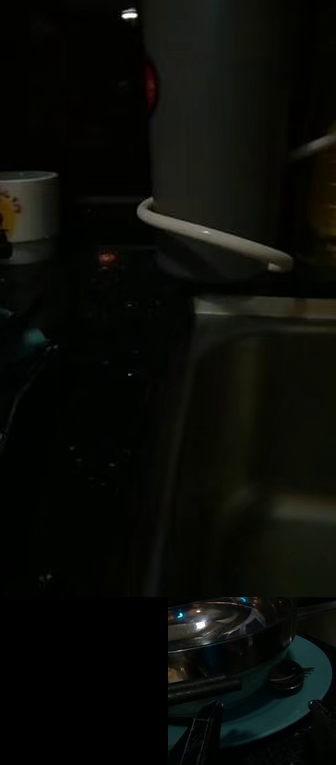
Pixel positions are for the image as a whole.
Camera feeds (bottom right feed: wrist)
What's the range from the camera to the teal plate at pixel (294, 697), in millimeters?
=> 175 mm.
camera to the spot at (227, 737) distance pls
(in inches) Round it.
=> 6 in.
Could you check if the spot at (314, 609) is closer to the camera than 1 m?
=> Yes.
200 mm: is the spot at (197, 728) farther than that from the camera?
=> No.
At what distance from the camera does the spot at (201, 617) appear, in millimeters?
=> 221 mm.
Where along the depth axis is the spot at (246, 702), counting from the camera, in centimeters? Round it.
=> 18 cm.
